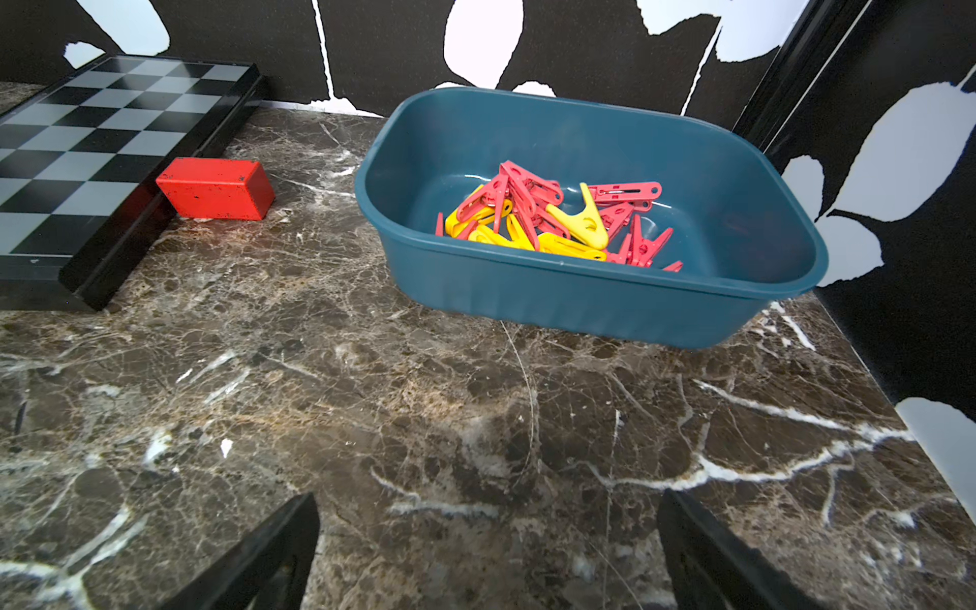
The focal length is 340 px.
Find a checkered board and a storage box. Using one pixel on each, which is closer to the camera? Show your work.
Checkered board: at (95, 143), depth: about 24.4 cm
Storage box: at (580, 311), depth: about 19.2 cm
Compare the depths: 19.2 < 24.4
Answer: storage box
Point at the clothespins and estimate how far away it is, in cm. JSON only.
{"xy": [555, 222], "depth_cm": 25.7}
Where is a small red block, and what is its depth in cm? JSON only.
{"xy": [217, 186], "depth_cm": 23.4}
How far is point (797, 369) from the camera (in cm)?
21.3
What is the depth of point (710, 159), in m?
0.26
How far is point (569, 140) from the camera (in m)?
0.27
